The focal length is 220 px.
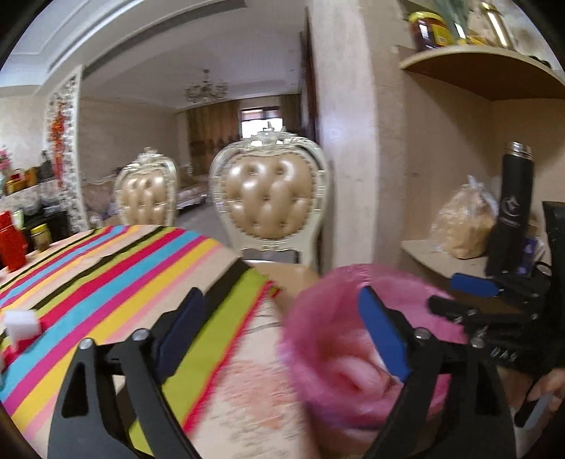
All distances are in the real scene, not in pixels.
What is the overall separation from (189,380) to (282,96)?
5.554 meters

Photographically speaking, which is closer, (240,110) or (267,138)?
(267,138)

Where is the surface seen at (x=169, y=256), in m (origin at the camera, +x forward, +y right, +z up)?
(0.461, -0.263, -0.055)

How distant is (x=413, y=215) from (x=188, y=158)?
5907 mm

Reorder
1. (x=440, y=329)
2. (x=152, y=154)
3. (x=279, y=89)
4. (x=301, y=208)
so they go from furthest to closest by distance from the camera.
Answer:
(x=279, y=89)
(x=152, y=154)
(x=301, y=208)
(x=440, y=329)

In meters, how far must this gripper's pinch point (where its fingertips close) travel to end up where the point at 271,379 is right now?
0.117

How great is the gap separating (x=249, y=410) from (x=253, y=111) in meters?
5.654

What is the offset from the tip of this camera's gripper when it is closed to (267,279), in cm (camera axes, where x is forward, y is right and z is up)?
(22.8, -2.4, -4.4)

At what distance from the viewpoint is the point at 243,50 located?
2.324 meters

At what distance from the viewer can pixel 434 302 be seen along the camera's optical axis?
14.5 cm

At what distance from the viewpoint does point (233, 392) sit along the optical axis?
159 mm

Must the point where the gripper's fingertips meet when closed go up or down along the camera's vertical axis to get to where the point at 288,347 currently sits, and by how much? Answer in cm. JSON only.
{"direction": "down", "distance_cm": 6.9}

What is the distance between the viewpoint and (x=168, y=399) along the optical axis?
14.0 cm

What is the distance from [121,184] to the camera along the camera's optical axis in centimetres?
113.3

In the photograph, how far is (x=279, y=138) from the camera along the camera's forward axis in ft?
3.075

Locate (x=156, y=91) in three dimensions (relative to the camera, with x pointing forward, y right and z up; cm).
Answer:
(309.0, -247.6, 278.3)

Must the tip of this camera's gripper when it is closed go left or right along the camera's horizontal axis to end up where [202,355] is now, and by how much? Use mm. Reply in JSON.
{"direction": "left", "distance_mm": 88}

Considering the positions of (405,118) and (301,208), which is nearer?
(405,118)

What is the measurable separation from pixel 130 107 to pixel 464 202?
489.9 centimetres

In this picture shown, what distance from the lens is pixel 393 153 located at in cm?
36.0

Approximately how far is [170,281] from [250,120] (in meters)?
5.376

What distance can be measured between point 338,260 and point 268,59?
345.6cm

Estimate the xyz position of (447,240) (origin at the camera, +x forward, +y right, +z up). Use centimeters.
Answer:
(31.5, 30.2, -1.4)

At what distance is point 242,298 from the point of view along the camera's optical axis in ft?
1.003

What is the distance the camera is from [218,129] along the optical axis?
16.211 ft

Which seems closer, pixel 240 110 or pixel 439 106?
pixel 439 106

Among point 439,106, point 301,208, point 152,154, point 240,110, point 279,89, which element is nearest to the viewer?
point 439,106
